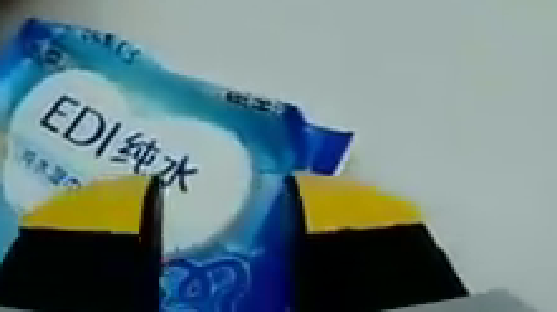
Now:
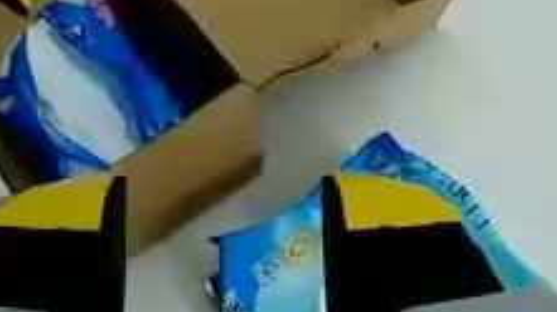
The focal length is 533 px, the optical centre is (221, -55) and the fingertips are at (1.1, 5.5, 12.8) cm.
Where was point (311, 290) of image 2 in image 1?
out of view
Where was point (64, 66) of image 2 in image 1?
out of view
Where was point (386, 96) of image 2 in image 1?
out of view
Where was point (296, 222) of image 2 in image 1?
out of view
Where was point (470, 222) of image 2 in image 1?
[123, 61]
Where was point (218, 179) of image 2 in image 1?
out of view
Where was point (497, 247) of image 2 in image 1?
[159, 75]
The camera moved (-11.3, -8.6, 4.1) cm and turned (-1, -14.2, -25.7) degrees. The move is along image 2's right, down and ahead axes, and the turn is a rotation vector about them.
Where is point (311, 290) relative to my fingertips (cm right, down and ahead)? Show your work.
Match in image 1: out of view, so can't triangulate
Depth ≈ 18.1 cm
Right of the camera ≈ 3.6 cm
Down from the camera ≈ 14.1 cm
Offset = (right, down, depth) - fingertips = (3.6, 14.1, 18.1) - (1.1, 5.5, 12.8) = (2.5, 8.6, 5.3) cm
If I closed now, would that point be between the fingertips? no
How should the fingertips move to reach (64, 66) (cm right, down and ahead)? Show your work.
Match in image 1: out of view, so can't triangulate
Depth ≈ 25.8 cm
Right of the camera ≈ -8.0 cm
Down from the camera ≈ 6.2 cm
Offset = (right, down, depth) - fingertips = (-8.0, 6.2, 25.8) - (1.1, 5.5, 12.8) = (-9.1, 0.7, 13.0) cm
If I closed now, would that point be between the fingertips? no
